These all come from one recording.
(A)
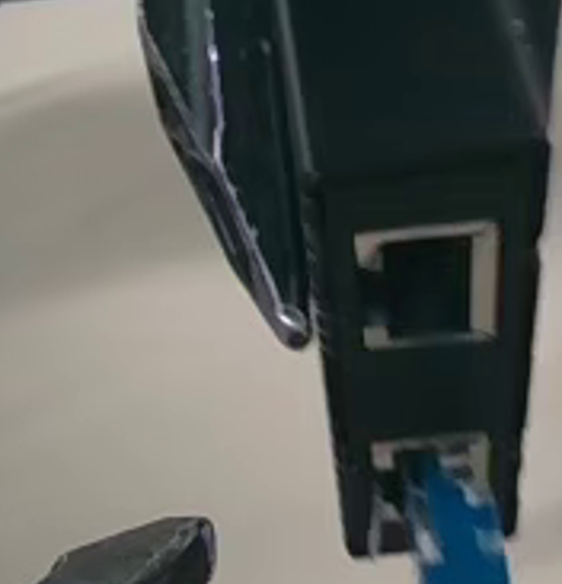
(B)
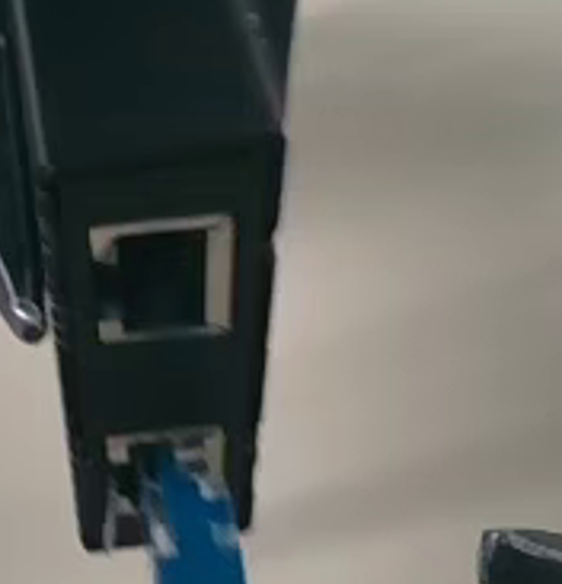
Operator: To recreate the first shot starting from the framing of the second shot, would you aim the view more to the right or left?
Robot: Left
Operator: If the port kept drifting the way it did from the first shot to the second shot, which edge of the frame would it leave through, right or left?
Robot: Left
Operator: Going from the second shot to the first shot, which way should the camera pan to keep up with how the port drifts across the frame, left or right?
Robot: Right
